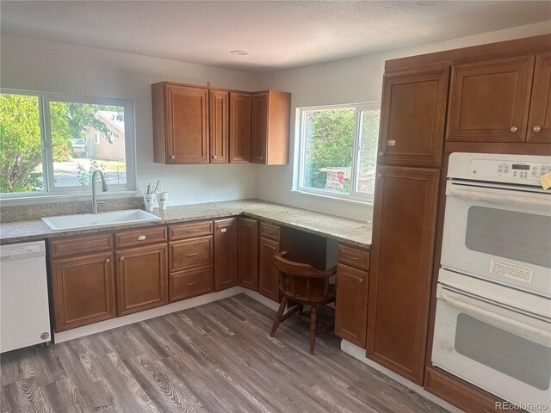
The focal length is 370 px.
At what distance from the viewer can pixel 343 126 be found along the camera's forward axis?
353 centimetres

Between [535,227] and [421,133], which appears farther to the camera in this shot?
[421,133]

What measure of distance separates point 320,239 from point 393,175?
135 cm

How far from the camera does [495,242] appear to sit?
75.7 inches

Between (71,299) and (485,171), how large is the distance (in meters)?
2.95

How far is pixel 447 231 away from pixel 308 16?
151 centimetres

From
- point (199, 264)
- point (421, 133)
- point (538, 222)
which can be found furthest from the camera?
point (199, 264)

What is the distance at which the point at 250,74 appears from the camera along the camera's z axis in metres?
4.27

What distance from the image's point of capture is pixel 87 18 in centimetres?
237

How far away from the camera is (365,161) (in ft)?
11.0

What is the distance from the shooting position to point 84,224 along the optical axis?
3291 mm

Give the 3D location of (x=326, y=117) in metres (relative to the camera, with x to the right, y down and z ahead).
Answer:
(0.51, -0.89, 3.70)

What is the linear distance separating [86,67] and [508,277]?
3503 mm

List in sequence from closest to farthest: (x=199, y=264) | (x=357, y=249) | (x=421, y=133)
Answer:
1. (x=421, y=133)
2. (x=357, y=249)
3. (x=199, y=264)

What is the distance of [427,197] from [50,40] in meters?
3.13

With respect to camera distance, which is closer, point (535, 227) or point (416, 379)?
point (535, 227)

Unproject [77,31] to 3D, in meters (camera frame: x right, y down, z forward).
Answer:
(-1.44, -1.28, 2.70)

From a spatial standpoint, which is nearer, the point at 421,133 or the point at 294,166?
the point at 421,133

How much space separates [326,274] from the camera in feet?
8.80

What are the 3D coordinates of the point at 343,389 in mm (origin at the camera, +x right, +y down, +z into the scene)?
(451, 1206, 2436)

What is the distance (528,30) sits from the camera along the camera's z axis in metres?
2.32

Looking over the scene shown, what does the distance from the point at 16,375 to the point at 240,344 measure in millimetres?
1531

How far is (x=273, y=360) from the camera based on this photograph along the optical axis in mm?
2738
